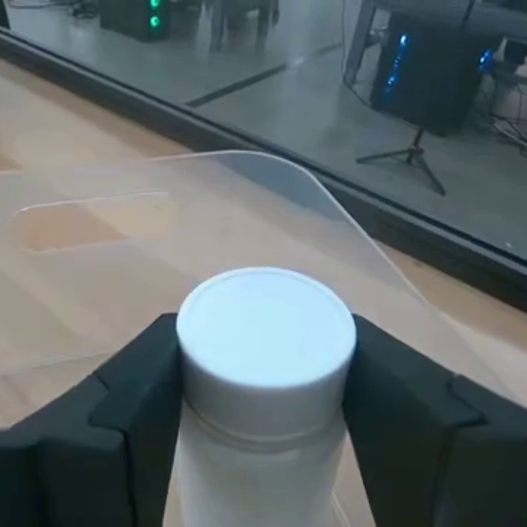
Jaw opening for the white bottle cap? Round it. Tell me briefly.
About 3 centimetres.
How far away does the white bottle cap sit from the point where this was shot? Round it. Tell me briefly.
Looks like 9 centimetres.
